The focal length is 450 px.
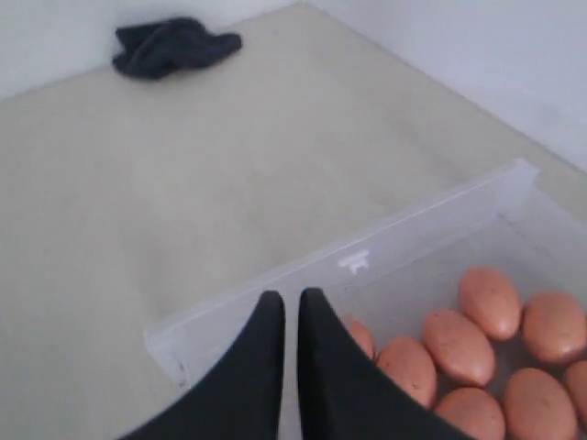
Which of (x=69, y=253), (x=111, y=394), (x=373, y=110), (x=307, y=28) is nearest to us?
(x=111, y=394)

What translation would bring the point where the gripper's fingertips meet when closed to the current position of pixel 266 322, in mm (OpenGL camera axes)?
(-5, 6, 24)

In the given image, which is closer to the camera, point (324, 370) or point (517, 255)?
point (324, 370)

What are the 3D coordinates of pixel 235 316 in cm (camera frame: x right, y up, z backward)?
(-4.4, -9.2, -35.6)

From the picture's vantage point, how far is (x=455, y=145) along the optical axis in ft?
1.74

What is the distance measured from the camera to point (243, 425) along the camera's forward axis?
6.2cm

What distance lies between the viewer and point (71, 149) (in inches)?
23.41

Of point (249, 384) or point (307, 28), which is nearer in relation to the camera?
point (249, 384)

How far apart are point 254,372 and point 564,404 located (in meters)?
0.28

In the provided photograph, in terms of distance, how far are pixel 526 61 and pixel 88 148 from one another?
1.738ft

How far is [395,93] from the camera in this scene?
0.62 metres

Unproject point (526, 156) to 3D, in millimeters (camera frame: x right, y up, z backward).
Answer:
(260, 49, -504)

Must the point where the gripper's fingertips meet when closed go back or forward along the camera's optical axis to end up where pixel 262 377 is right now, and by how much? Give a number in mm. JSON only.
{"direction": "back", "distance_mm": 43}

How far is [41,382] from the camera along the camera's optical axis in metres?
0.37

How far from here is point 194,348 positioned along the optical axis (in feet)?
1.18

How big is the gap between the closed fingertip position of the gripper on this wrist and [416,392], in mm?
212

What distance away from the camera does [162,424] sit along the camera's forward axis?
0.207ft

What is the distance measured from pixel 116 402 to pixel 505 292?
0.31m

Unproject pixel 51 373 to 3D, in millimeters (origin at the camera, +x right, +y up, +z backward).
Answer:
(-197, -143, -376)

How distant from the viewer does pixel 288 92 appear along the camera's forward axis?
0.65m

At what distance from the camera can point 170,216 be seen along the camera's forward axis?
491 millimetres

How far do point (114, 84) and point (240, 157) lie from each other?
0.958 feet

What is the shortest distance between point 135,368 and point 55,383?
64 millimetres

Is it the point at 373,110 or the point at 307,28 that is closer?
the point at 373,110

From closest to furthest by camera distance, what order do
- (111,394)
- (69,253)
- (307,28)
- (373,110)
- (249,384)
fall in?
(249,384) → (111,394) → (69,253) → (373,110) → (307,28)

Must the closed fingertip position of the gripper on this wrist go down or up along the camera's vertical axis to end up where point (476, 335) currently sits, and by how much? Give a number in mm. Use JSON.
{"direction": "down", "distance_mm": 61}

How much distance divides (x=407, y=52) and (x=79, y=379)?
0.56m
